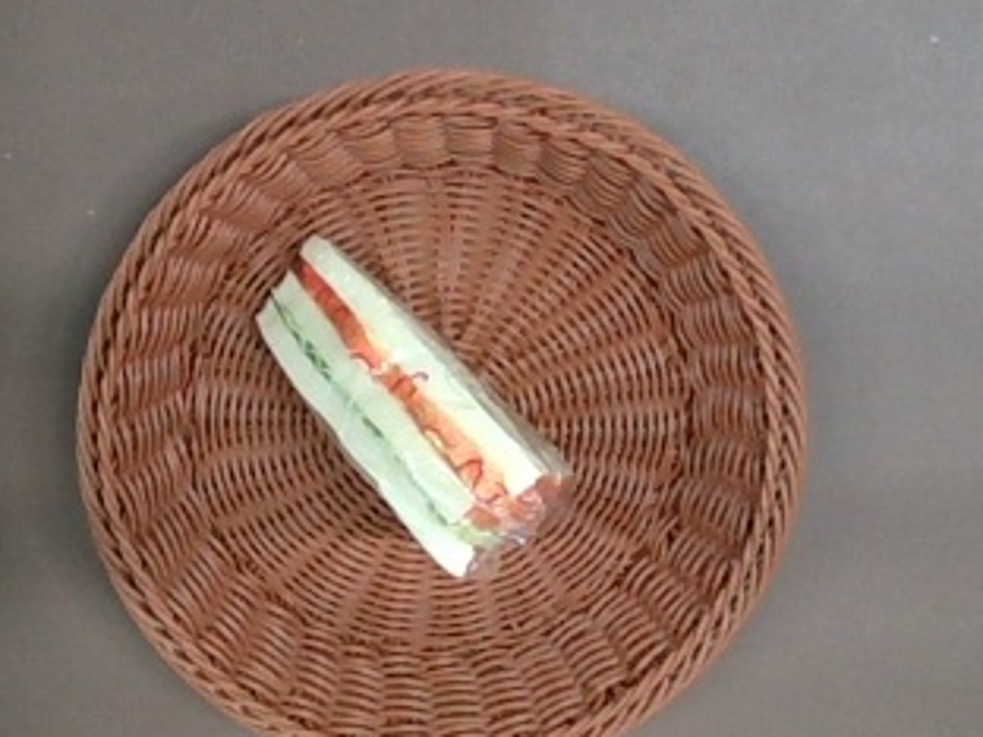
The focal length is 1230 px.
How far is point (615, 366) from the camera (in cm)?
52.8
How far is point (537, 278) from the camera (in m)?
0.519
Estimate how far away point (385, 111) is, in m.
0.467
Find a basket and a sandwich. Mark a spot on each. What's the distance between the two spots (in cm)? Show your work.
Basket: at (190, 606), depth ≈ 51.6 cm
Sandwich: at (411, 407), depth ≈ 44.4 cm
Offset across the image ≈ 12.6 cm
Depth offset = 51.6 - 44.4 = 7.2 cm
Straight-line distance = √(offset across the image² + depth offset²) = √(12.6² + 7.2²) = 14.5 cm
